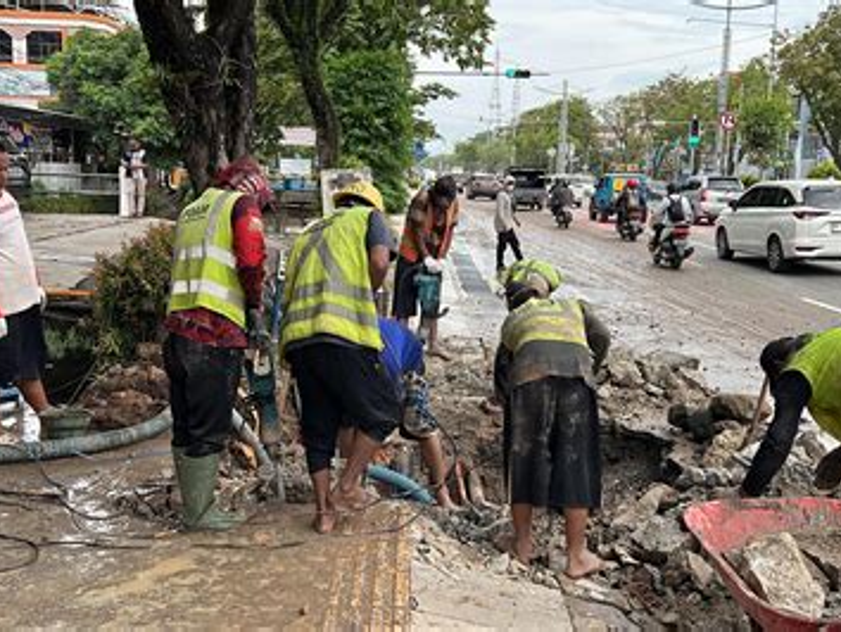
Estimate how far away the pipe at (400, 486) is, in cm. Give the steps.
Endpoints: (368, 464), (432, 503)
Actual size ≈ 39.4 cm
Apparent size = √((432 − 368)² + (503 − 464)²) = 75 px
Focal length ≈ 960 px
Distance from the camera = focal length × actual size ÷ apparent size = 960 × 39.4 ÷ 75 = 504.3 cm
